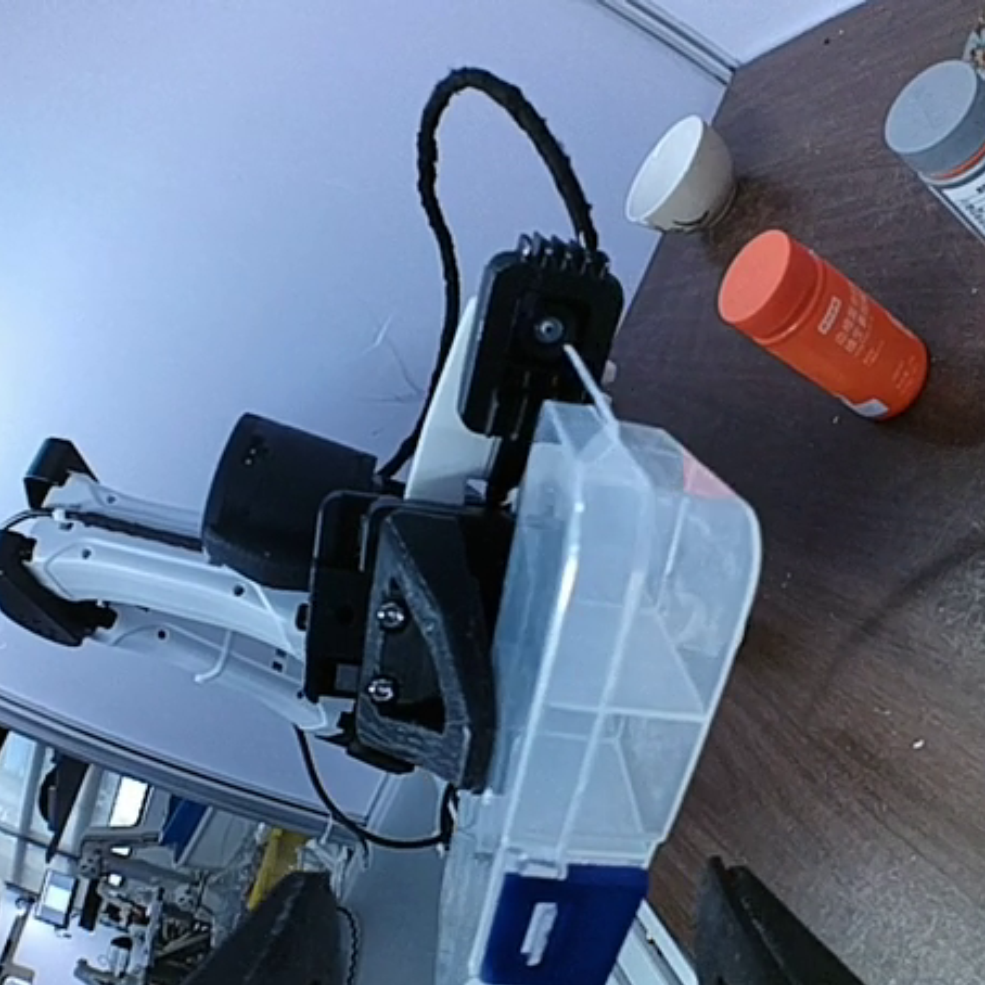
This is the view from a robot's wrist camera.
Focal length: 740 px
Question: If the robot turned its wrist camera as little as possible so that the lid @ (942, 118) just slipped out of view, would it turn left or right?
Answer: Left

Question: Which side of centre would the lid @ (942, 118) appear on in a copy of this photo wrongly mirrored left-to-right twice, right or left?
Answer: Right

Question: Imagine arms parked at each side of the frame. Which arm, left or right, would need to stretch more to reach the orange bottle @ (784, 298)?
Answer: Left

Question: If you crop this photo from the bottom edge upward, is the lid @ (942, 118) the last of the two to be cut away, compared with the orange bottle @ (784, 298)?
Answer: Yes

